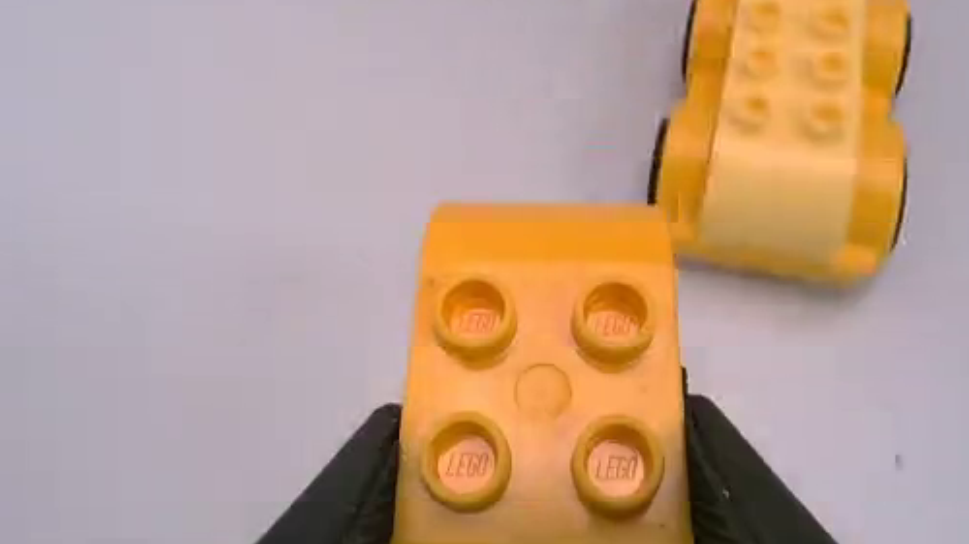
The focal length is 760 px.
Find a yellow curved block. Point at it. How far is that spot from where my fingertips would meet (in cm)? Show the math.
Where the fingertips would meet: pixel (543, 442), depth ≈ 9.5 cm
Yellow curved block: pixel (543, 510), depth ≈ 7.8 cm
Forward = object depth − fingertip depth = 7.8 − 9.5 = -1.7 cm
Right of the fingertips ≈ 0.0 cm
Down from the fingertips ≈ 0.1 cm
Distance = √(forward² + right² + down²) = √((-1.7)² + 0.0² + 0.1²) = 1.7 cm
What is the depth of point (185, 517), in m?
0.178
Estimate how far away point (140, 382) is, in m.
0.199
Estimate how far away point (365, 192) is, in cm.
22.6
